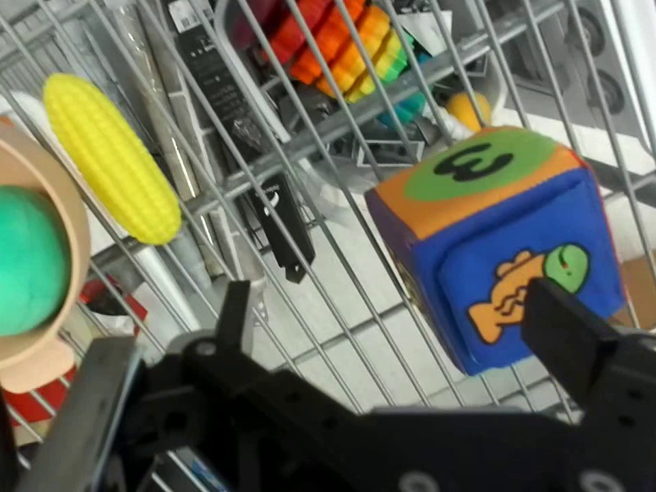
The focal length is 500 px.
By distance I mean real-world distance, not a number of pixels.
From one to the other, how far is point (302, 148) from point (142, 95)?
0.588 meters

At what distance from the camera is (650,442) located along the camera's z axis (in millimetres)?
84

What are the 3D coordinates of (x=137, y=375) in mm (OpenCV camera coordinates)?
(-40, 27, 102)

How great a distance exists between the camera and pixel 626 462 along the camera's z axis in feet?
0.251

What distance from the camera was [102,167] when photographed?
22.4 cm

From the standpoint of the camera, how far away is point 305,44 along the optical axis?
1.890 ft

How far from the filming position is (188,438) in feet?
0.373

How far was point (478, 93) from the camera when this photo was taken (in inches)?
27.55

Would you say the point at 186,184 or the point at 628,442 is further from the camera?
the point at 186,184

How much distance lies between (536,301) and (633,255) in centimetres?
121.0

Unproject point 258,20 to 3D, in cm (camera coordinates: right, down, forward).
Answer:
(-8.2, -26.5, 58.4)

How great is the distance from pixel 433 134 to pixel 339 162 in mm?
134

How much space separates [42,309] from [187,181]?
0.607 meters

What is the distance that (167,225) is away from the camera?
0.797 ft

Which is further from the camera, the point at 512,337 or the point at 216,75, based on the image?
the point at 216,75

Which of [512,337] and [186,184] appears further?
[186,184]

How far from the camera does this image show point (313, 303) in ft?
3.469

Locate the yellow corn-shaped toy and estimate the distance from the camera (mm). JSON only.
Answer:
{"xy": [111, 158], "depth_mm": 224}

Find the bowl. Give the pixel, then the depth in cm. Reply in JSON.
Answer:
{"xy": [18, 154], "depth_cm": 19.2}
